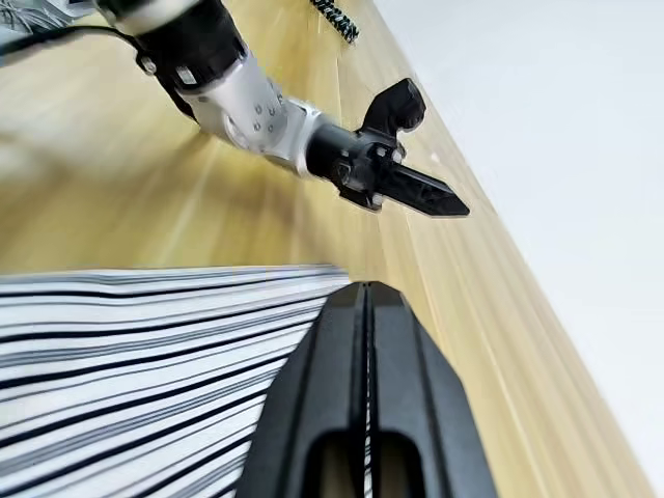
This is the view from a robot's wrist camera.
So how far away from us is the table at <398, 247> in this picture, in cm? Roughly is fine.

43cm

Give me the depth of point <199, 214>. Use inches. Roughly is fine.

10in

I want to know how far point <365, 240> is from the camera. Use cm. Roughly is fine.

39cm

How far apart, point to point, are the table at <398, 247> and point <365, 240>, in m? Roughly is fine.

0.06m

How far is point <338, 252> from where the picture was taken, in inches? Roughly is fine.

13in

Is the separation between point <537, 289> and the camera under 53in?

yes

